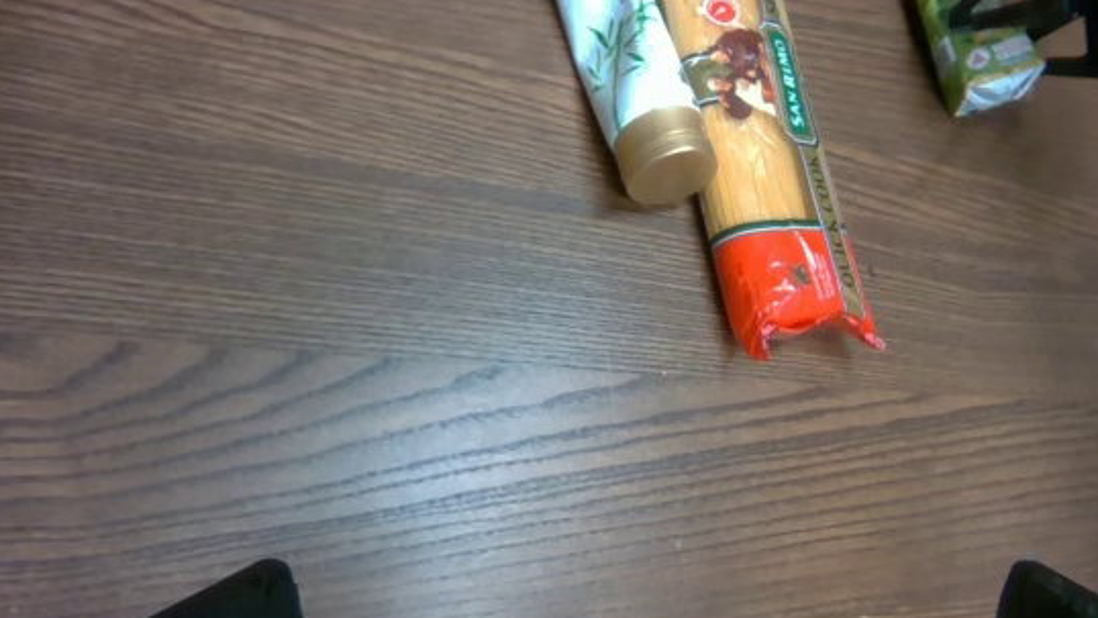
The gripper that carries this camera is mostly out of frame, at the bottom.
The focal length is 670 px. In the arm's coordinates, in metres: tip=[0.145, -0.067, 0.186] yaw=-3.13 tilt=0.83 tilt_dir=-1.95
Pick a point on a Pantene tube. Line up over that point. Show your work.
Pantene tube: pixel (623, 49)
Where the gripper would land: (446, 574)
Gap right in the picture ≈ 0.059 m
Gap up in the picture ≈ 0.252 m
Picture right, in the arm's axes = (cos(yaw), sin(yaw)) = (cos(-3.13), sin(-3.13)) = (-1.000, -0.012)
Picture up, in the arm's axes = (-sin(yaw), cos(yaw)) = (0.012, -1.000)
Move = gap right × picture right + gap up × picture up = 0.059 × (-1.000, -0.012) + 0.252 × (0.012, -1.000) = (-0.056, -0.253) m
Target = tip + move = (0.145, -0.067) + (-0.056, -0.253) = (0.089, -0.320) m
Length of the move = √((-0.056)² + (-0.253)²) = 0.259 m
Lined up already (within 0.02 m)? 0.259 ≥ 0.02, so no
